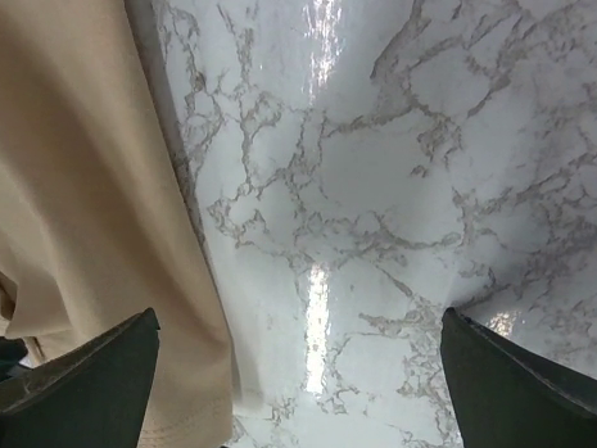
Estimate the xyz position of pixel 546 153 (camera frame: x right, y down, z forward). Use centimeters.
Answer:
(5.6, -1.6, 11.4)

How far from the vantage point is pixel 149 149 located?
0.154 meters

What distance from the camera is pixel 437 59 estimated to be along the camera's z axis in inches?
4.47

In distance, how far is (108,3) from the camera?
0.443 ft

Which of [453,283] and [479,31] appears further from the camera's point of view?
[453,283]

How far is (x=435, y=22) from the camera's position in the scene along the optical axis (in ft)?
0.360

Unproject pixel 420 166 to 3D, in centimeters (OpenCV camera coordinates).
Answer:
(3.1, -1.4, 12.8)

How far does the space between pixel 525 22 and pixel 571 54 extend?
0.011 metres

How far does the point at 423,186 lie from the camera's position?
13.0 centimetres

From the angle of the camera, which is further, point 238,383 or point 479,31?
point 238,383

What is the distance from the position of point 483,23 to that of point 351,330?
3.98 inches

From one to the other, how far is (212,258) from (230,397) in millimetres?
65

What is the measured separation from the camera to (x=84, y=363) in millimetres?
101

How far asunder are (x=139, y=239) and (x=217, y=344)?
5.0 centimetres

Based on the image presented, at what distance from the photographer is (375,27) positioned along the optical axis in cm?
11.5

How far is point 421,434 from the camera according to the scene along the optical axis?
181 mm

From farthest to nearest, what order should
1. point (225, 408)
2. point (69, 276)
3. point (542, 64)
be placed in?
point (225, 408)
point (69, 276)
point (542, 64)

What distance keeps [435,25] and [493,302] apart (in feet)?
0.248

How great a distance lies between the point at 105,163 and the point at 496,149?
11.9 centimetres

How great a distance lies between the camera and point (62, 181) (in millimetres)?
164

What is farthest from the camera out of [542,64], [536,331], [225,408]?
[225,408]

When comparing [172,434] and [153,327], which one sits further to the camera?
[172,434]

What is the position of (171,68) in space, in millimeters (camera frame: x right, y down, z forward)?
(-35, -43, 142)
